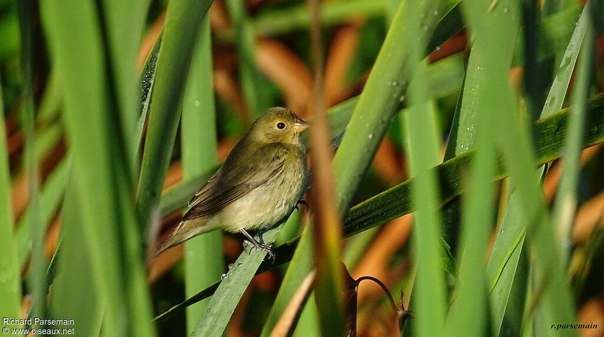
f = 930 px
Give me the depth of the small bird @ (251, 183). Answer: Maybe 46.9 cm.
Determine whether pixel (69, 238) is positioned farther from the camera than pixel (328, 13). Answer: No.
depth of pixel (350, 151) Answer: 28.6 cm.
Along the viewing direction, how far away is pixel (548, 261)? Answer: Close to 25.3 cm.
